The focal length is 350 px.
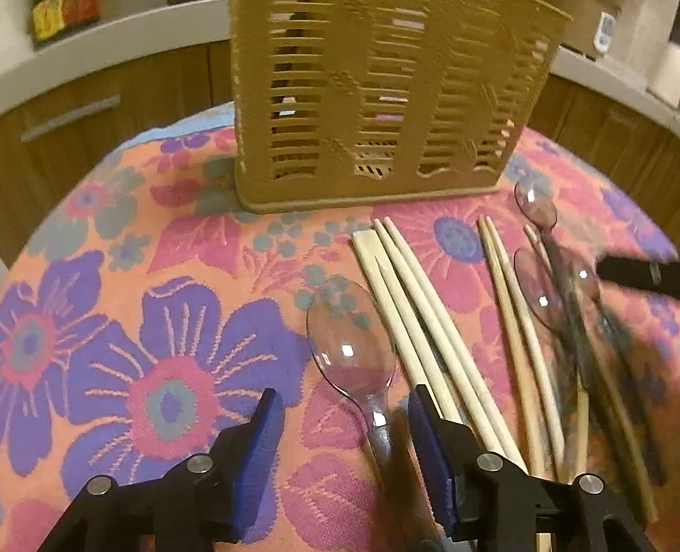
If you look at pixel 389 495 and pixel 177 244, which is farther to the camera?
pixel 177 244

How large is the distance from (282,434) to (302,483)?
0.065 ft

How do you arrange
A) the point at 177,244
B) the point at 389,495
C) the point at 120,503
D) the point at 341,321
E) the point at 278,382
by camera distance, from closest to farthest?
the point at 120,503 < the point at 389,495 < the point at 278,382 < the point at 341,321 < the point at 177,244

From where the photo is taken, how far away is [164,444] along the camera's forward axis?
0.356 feet

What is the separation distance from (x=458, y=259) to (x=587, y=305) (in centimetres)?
9.0

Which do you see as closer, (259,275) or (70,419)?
(70,419)

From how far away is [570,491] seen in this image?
60mm

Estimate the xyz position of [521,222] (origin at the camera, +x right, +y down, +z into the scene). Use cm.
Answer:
(12.5, -3.9, 21.8)

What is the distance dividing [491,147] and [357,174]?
0.094 meters

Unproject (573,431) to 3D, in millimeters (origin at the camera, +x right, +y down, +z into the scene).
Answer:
(109, 69, 124)

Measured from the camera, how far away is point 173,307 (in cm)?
14.8

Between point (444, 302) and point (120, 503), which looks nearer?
point (120, 503)

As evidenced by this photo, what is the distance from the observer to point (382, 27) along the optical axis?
0.417 ft

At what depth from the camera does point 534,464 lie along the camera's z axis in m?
0.111

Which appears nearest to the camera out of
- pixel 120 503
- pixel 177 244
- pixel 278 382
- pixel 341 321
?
pixel 120 503

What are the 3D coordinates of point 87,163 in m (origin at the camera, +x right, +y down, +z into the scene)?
(-0.316, -0.150, 0.340)

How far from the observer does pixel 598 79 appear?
433mm

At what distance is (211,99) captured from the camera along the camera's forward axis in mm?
354

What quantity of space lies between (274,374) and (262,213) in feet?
0.320

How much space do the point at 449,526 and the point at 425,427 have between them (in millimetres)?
35

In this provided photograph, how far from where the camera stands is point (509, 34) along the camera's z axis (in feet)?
0.449

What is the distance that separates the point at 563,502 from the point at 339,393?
9.1 centimetres

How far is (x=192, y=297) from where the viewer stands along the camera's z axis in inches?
6.01
